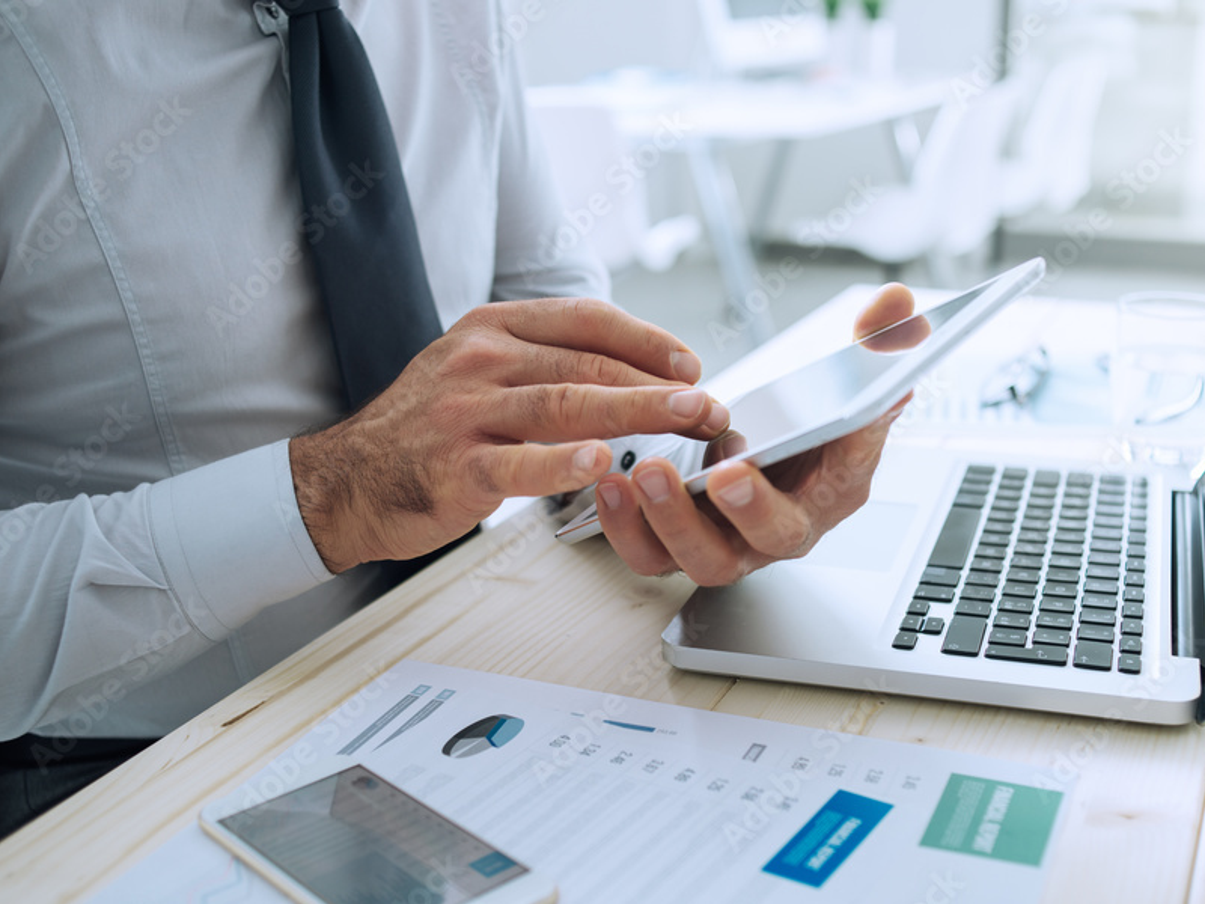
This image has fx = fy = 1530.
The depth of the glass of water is 86.8 cm.
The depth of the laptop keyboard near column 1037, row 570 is 65.2 cm.
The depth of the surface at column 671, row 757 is 56.3 cm.
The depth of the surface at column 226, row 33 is 75.7 cm.
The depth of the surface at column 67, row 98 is 70.4 cm.
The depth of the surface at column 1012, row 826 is 52.0 cm.
